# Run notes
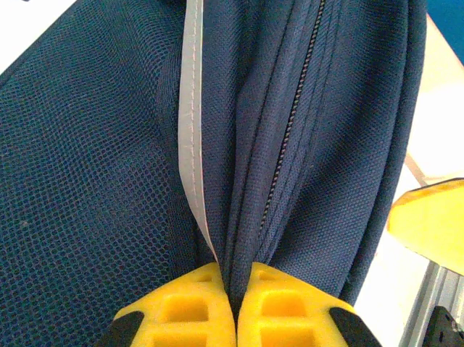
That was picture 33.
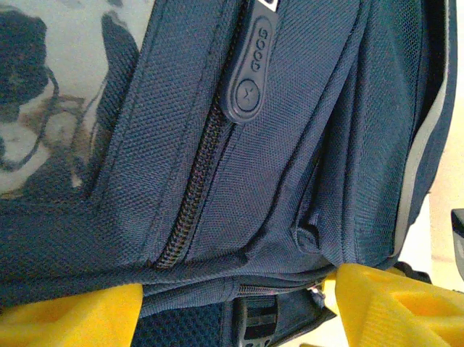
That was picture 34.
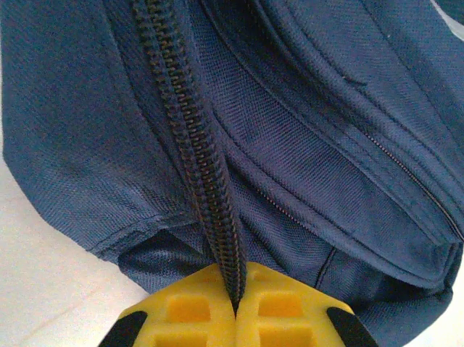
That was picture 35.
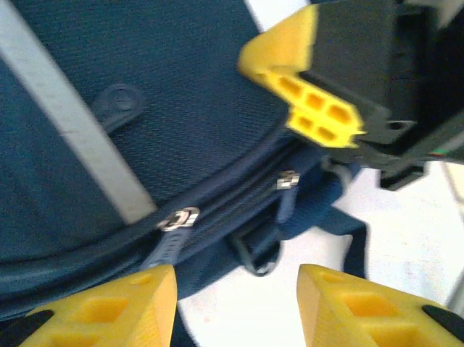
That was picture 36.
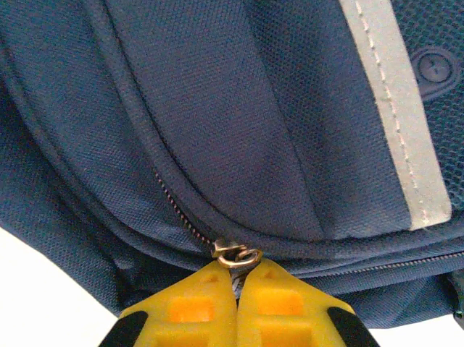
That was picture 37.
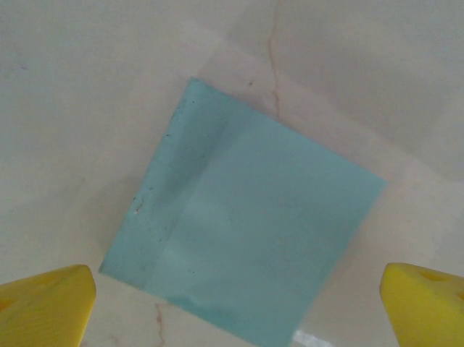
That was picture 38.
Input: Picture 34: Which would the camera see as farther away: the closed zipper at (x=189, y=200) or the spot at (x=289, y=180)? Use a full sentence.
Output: Of the closed zipper at (x=189, y=200) and the spot at (x=289, y=180), the one farther from the camera is the spot at (x=289, y=180).
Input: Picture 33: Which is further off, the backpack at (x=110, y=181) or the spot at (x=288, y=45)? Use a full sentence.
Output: Comparing the spot at (x=288, y=45) and the backpack at (x=110, y=181), the more distant object is the backpack at (x=110, y=181).
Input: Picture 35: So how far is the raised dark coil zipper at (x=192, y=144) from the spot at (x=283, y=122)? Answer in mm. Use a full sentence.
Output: A string stretched from the raised dark coil zipper at (x=192, y=144) to the spot at (x=283, y=122) would measure 51 mm.
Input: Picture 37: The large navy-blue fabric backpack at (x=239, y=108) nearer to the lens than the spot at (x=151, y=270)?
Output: Yes
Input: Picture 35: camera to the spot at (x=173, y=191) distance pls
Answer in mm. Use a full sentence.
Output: The range from the camera to the spot at (x=173, y=191) is 88 mm.
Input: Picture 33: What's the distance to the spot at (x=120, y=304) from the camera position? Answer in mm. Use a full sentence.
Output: From where the picture was taken, the spot at (x=120, y=304) is about 105 mm away.
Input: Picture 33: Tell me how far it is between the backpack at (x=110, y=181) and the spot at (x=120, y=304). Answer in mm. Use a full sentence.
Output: As the crow flies, the backpack at (x=110, y=181) to the spot at (x=120, y=304) is 50 mm.
